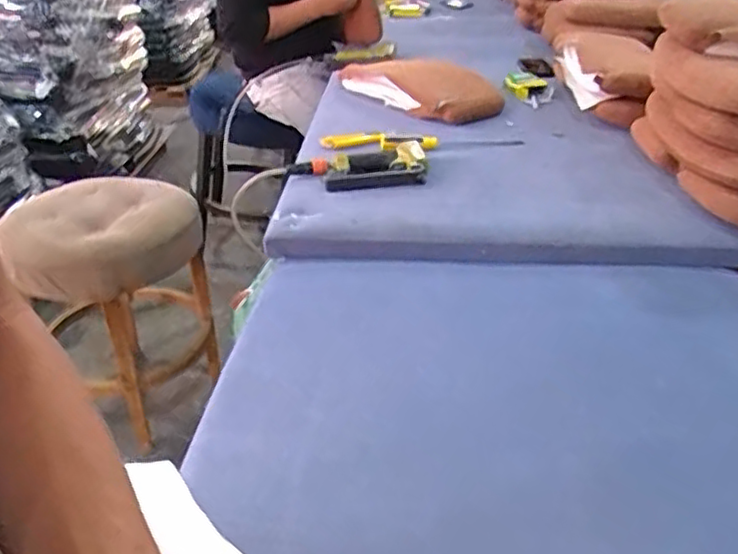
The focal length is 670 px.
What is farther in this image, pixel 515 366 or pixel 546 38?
pixel 546 38

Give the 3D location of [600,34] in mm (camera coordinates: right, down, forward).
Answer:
(651, -682, 1887)

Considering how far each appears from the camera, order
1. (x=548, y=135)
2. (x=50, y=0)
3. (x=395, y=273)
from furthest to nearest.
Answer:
(x=50, y=0), (x=548, y=135), (x=395, y=273)

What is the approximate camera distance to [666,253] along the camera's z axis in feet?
3.315

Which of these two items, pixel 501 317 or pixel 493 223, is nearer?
pixel 501 317

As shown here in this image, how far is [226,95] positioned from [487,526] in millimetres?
1933

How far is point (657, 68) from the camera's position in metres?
1.285

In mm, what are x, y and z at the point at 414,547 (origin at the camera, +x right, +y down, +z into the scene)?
(42, 247, 612)

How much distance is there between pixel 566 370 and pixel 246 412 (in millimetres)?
394

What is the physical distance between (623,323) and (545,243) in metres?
0.208

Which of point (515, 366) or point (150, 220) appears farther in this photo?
point (150, 220)

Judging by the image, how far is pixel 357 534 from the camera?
62.1cm

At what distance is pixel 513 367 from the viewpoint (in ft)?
2.800

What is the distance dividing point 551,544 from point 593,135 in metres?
1.025

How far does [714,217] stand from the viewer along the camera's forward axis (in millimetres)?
1042

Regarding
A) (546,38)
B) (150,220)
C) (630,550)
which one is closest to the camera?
(630,550)

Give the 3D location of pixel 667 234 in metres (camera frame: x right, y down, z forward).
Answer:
(0.461, -0.066, 1.037)

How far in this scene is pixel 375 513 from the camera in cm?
65.0

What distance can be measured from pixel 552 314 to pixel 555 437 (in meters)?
0.221

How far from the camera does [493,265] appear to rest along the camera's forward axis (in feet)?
3.382

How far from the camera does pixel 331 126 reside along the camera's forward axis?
5.618 ft

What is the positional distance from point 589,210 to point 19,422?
997 mm

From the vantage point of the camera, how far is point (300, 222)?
3.747ft
